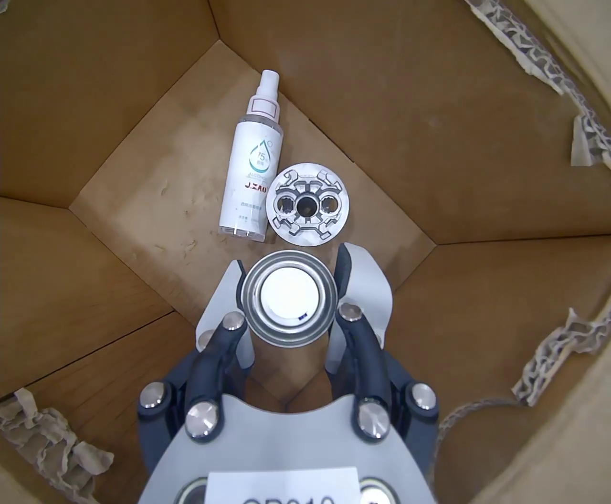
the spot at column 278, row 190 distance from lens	0.160 meters
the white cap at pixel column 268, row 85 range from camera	0.181 meters
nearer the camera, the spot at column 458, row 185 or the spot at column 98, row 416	The spot at column 98, row 416
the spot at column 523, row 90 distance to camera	0.074 meters
